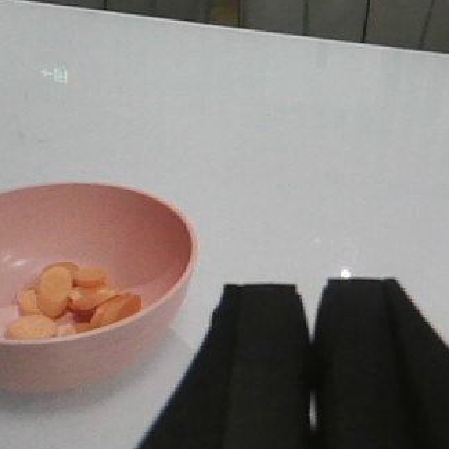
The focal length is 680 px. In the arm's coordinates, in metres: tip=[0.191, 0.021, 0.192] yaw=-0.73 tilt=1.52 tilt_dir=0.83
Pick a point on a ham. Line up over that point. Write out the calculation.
Ham: at (71, 300)
Going straight down, the gripper lands at: (313, 333)
Offset right in the image ≈ -0.116 m
Offset up in the image ≈ 0.205 m
Image right, in the arm's axes = (cos(yaw), sin(yaw)) = (cos(-0.73), sin(-0.73)) = (0.745, -0.667)
Image up, in the arm's axes = (-sin(yaw), cos(yaw)) = (0.667, 0.745)
Move = offset right × image right + offset up × image up = -0.116 × (0.745, -0.667) + 0.205 × (0.667, 0.745) = (0.050, 0.230) m
New position = tip + move = (0.191, 0.021) + (0.050, 0.230) = (0.241, 0.251) m
Distance to move = √(0.050² + 0.230²) = 0.235 m
Lined up to begin with (within 0.02 m)? 0.235 ≥ 0.02, so no
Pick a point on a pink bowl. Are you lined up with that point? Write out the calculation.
Pink bowl: at (53, 365)
Going straight down, the gripper lands at: (313, 333)
Offset right in the image ≈ -0.099 m
Offset up in the image ≈ 0.130 m (measured parallel to the ground, though from here the point appears below the landing spot)
Image right, in the arm's axes = (cos(yaw), sin(yaw)) = (cos(-0.73), sin(-0.73)) = (0.745, -0.667)
Image up, in the arm's axes = (-sin(yaw), cos(yaw)) = (0.667, 0.745)
Move = offset right × image right + offset up × image up = -0.099 × (0.745, -0.667) + 0.130 × (0.667, 0.745) = (0.013, 0.163) m
New position = tip + move = (0.191, 0.021) + (0.013, 0.163) = (0.204, 0.184) m
Distance to move = √(0.013² + 0.163²) = 0.164 m
Lined up (within 0.02 m)? 0.164 ≥ 0.02, so no
